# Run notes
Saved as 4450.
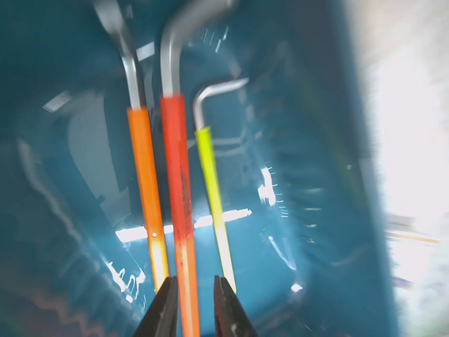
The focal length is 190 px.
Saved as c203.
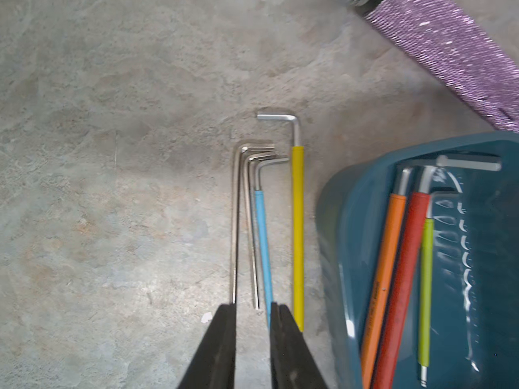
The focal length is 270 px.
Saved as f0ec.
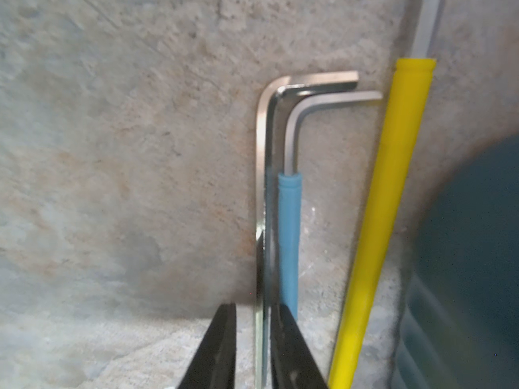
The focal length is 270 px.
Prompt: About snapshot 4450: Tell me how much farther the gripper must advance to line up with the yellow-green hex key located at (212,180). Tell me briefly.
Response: 49 mm along the approach axis.

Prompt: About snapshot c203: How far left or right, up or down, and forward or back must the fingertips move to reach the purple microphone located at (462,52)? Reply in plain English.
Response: Estimate: 157 mm to the right, 62 mm up and 154 mm forward.

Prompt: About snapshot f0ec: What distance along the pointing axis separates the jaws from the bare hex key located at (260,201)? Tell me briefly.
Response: Something like 6 mm.

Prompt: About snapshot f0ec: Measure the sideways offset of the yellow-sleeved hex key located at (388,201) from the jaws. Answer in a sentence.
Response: It comes to 39 mm to the right.

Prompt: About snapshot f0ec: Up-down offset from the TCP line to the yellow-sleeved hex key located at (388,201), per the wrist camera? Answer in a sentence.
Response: The yellow-sleeved hex key located at (388,201) is 40 mm up.

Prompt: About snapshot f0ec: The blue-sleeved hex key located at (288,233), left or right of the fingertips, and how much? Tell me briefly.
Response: Best guess: 9 mm to the right.

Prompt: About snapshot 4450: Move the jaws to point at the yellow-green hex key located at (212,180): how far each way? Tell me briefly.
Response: About 8 mm to the right and 26 mm up.

